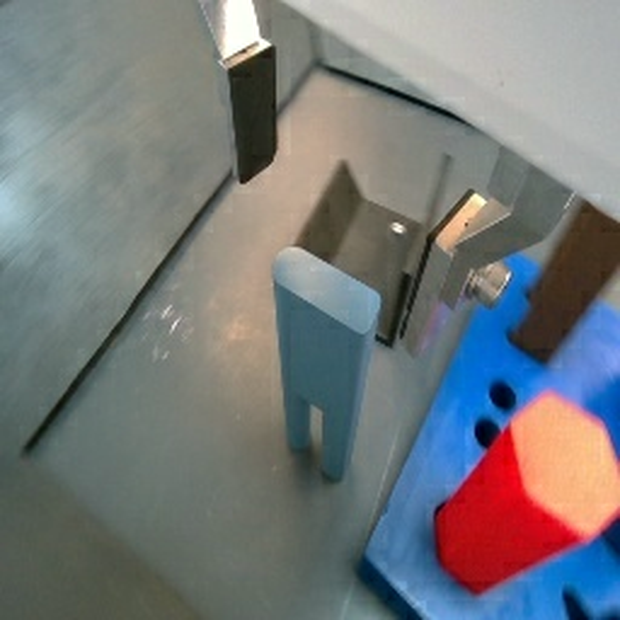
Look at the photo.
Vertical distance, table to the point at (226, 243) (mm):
0
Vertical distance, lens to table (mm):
286
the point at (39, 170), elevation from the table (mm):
86
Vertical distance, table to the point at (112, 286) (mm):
24
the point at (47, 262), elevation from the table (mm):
56
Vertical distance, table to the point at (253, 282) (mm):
0
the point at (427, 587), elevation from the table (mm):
50
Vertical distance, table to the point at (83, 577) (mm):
32
